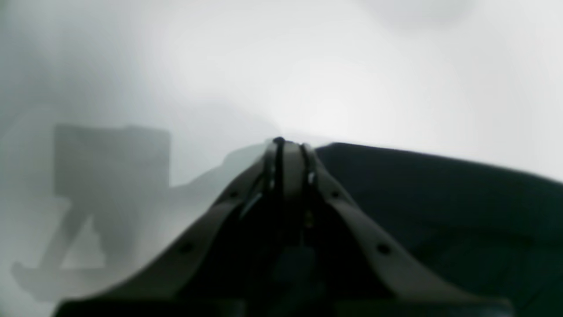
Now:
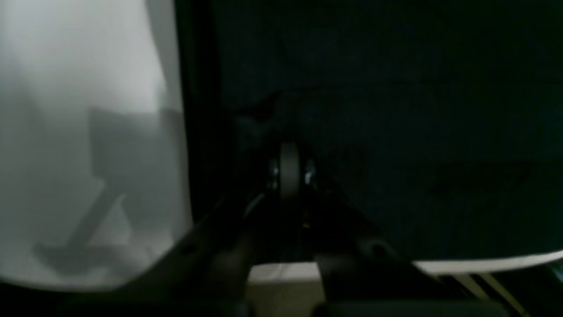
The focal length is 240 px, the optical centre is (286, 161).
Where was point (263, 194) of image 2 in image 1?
on the gripper
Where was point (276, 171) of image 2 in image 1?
on the gripper
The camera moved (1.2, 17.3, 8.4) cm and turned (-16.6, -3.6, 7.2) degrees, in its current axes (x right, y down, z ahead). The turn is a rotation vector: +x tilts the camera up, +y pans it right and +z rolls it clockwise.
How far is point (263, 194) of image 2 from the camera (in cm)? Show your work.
Same point in image 1: it moves with the camera, so can't triangulate
Depth ~ 9.5 cm
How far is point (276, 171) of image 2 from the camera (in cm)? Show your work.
Same point in image 1: it moves with the camera, so can't triangulate
Depth ~ 9.8 cm
